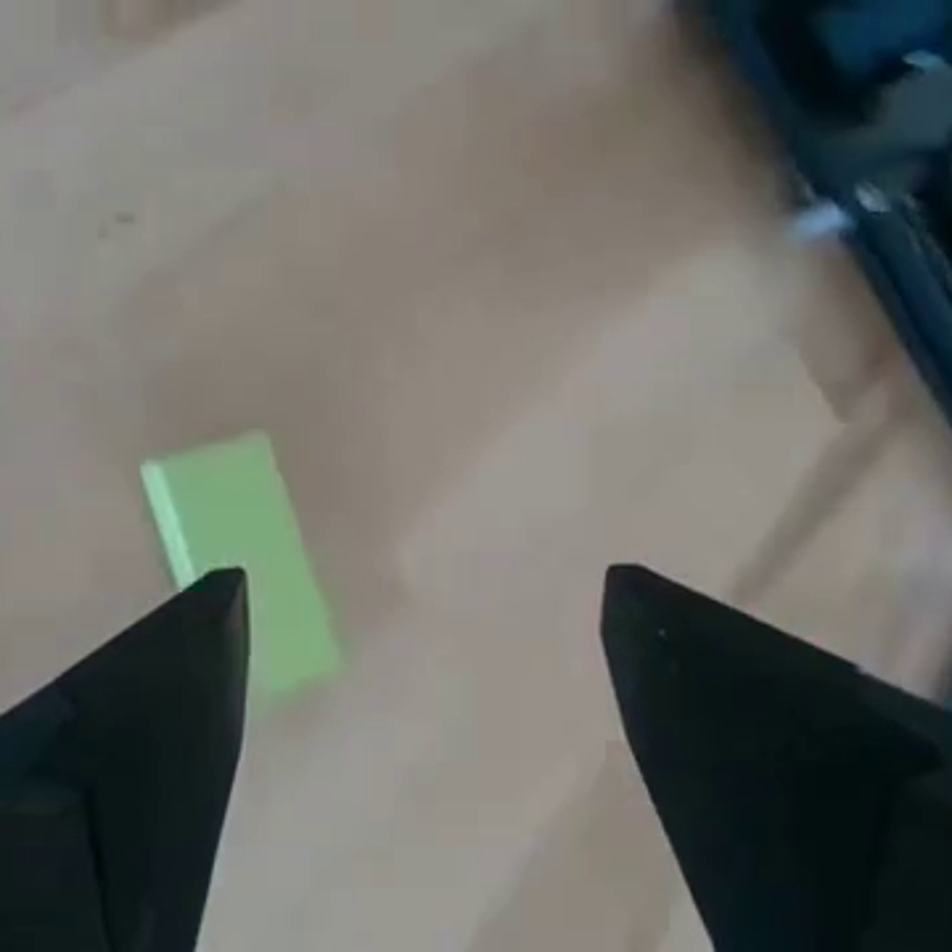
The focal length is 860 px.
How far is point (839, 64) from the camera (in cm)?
30.9
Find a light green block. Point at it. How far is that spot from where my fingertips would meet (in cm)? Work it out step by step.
Where the fingertips would meet: pixel (438, 619), depth ≈ 10.9 cm
Light green block: pixel (220, 501), depth ≈ 21.3 cm
Forward = object depth − fingertip depth = 21.3 − 10.9 = 10.4 cm
Right of the fingertips ≈ -4.4 cm
Down from the fingertips ≈ -1.2 cm
Total distance = √(forward² + right² + down²) = √(10.4² + (-4.4)² + (-1.2)²) = 11.4 cm
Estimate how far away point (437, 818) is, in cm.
22.9
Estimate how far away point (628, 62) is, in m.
0.304
